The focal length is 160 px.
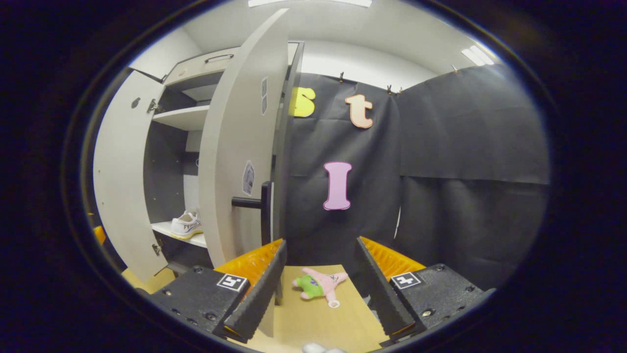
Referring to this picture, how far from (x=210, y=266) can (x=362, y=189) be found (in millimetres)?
935

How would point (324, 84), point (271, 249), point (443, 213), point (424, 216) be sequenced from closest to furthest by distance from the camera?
point (271, 249)
point (443, 213)
point (424, 216)
point (324, 84)

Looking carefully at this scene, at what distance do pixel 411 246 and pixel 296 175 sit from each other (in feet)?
2.96

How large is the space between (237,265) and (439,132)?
0.97 metres

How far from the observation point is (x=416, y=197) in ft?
2.64

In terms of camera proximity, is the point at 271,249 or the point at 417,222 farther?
the point at 417,222

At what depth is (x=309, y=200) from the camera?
91.0cm

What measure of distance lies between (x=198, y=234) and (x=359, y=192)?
87.1 centimetres

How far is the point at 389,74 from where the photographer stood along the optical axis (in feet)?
2.99

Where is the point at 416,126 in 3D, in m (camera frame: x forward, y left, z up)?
(0.767, -0.629, 0.372)

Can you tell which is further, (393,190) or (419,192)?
(393,190)

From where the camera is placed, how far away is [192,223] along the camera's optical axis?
0.38m

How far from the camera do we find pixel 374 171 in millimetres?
934

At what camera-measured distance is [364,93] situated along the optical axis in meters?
0.90

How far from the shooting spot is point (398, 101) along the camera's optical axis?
88.6 cm

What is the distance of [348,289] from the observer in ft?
1.96

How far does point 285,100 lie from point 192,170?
580 millimetres

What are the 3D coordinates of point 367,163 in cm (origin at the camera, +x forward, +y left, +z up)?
(93.0, -32.6, 11.3)

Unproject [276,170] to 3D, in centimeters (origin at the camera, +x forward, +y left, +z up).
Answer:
(33.7, 8.3, 2.3)

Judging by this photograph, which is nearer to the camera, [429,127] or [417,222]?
[429,127]

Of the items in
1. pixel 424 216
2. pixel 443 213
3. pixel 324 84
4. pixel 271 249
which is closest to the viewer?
pixel 271 249

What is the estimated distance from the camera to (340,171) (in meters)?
0.92

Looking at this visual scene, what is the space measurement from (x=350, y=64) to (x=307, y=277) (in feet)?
5.20
